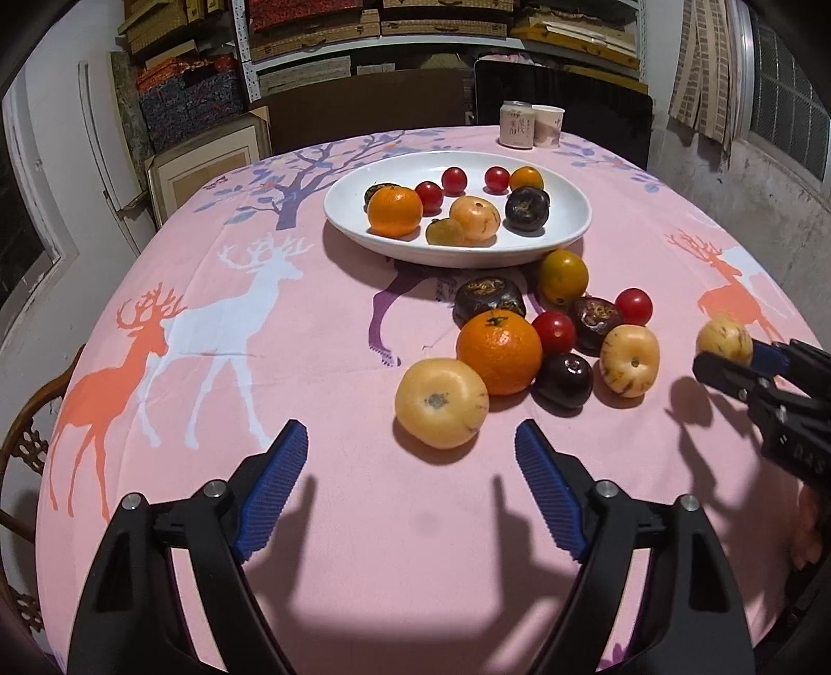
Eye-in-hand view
**Does a 0.092 metres opening suffice to grasp the pale yellow fruit @ column 442, row 404 across its width? True or false?**
True

**hey which is further back, the white plate @ column 570, row 216 or the pale yellow fruit @ column 442, row 404**
The farther one is the white plate.

**need distance the pale yellow fruit @ column 442, row 404 to the white plate @ column 570, row 216
Roughly is fine.**
I get 0.24 metres.

